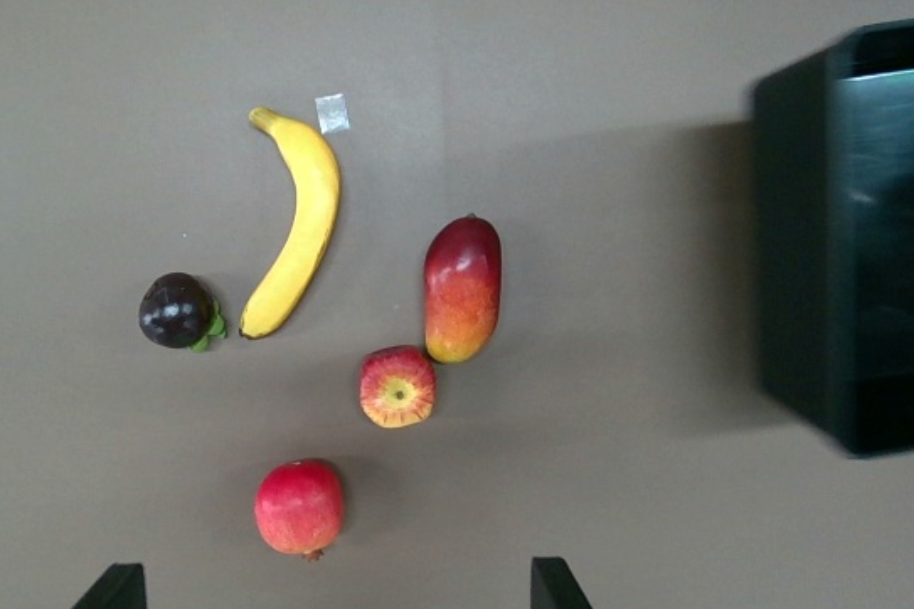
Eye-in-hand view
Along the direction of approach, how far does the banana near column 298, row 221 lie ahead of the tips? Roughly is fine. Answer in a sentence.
The axial distance from the jaws to the banana near column 298, row 221 is 37 centimeters.
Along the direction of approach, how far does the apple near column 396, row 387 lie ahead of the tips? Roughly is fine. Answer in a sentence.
The axial distance from the jaws to the apple near column 396, row 387 is 36 centimeters.
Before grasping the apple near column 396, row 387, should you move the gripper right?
Yes
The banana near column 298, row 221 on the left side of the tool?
Yes
